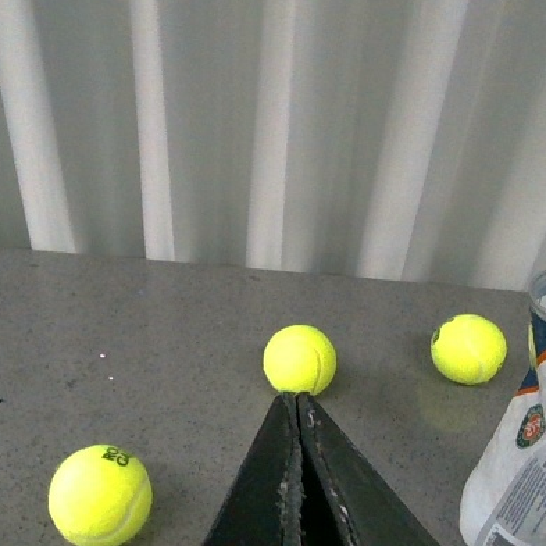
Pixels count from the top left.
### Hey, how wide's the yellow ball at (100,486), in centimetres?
6.6cm

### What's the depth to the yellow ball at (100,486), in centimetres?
34.5cm

